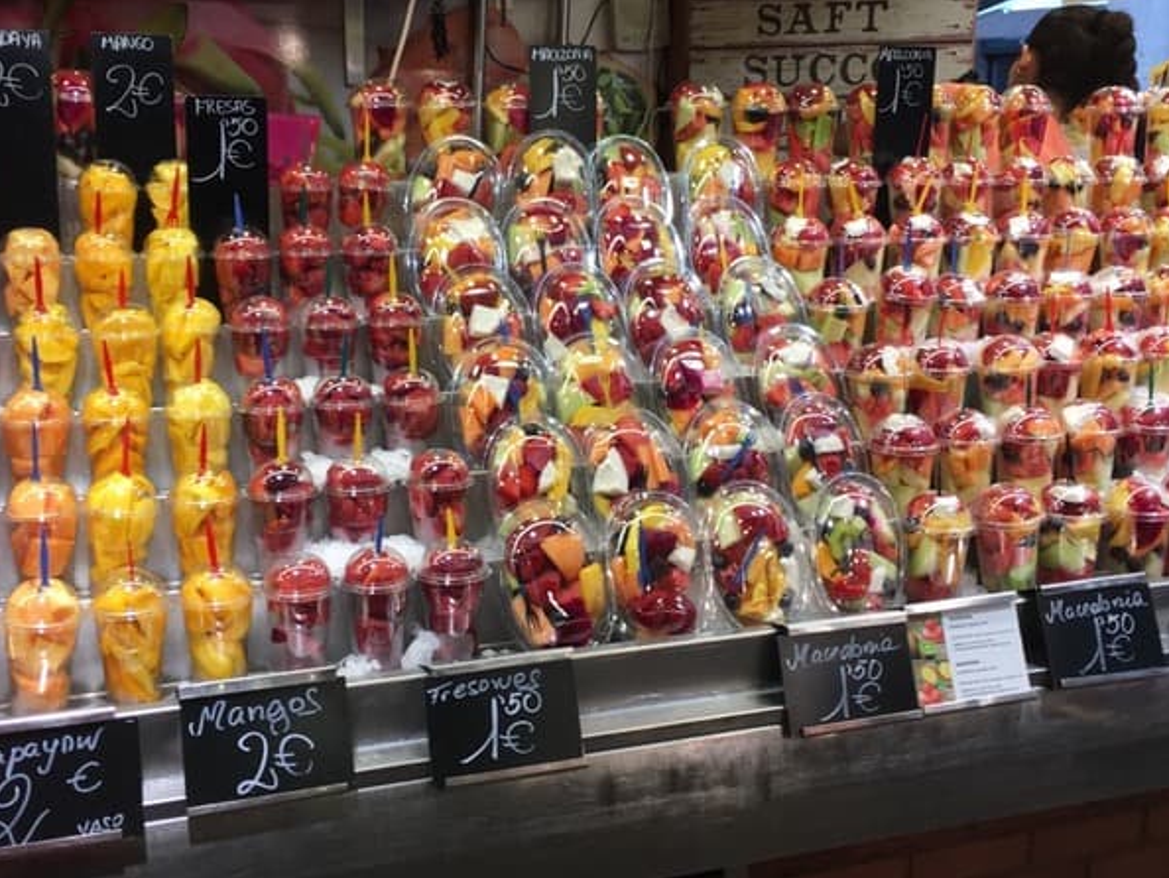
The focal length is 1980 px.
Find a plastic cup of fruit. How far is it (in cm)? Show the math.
Pixel: (130, 636)
Endpoints: (130, 571), (132, 703)
Apparent size = sqrt((132 - 130)^2 + (703 - 571)^2) = 132 px
True size ≈ 12.7 cm
Distance = focal length * true size / apparent size = 1980 * 12.7 / 132 = 190.5 cm
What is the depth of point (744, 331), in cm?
238.2
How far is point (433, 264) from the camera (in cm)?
234.3
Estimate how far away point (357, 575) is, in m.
1.963
